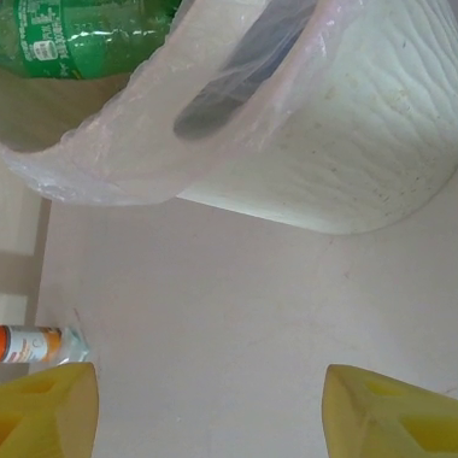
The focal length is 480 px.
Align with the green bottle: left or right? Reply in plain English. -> Left!
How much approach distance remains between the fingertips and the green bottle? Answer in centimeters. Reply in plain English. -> 21.9 cm from the fingertips.
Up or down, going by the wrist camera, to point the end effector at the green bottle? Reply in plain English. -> Needs to go up.
